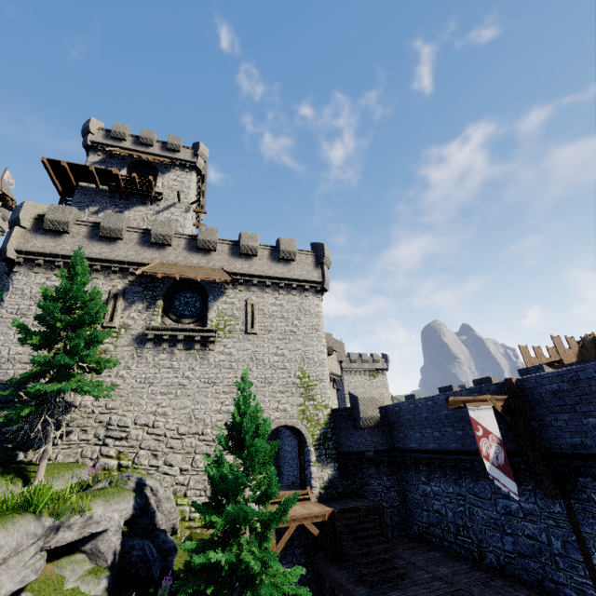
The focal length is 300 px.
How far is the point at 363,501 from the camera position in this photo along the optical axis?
16234mm

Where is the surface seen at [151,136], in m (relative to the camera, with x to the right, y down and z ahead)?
(-15.03, -16.55, 30.53)

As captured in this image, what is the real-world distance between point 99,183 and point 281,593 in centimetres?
3195

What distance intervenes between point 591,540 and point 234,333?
1795 centimetres

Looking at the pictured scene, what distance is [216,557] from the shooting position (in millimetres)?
7934

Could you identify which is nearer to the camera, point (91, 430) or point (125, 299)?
point (91, 430)

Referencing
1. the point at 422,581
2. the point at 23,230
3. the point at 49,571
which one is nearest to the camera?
the point at 49,571

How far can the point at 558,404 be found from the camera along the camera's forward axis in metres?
10.3

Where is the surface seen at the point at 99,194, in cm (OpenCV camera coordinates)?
(-1811, -946, 2714)

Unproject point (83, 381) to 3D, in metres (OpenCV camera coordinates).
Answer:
(-9.81, 3.81, 13.62)

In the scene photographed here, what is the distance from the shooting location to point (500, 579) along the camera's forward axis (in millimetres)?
11453

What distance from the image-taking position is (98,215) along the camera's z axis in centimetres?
2625

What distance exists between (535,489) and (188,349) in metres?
17.8

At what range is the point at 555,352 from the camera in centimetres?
3077

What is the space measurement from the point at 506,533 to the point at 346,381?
44.2m

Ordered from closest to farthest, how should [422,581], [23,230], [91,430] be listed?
[422,581], [91,430], [23,230]

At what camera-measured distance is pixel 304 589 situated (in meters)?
8.55

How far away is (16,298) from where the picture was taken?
1692 centimetres

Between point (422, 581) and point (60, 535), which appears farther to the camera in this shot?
point (422, 581)

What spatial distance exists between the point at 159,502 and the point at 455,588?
1164 centimetres

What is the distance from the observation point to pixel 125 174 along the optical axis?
28875 millimetres

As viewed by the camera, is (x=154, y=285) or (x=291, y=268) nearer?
(x=154, y=285)

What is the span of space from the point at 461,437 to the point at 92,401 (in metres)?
18.6
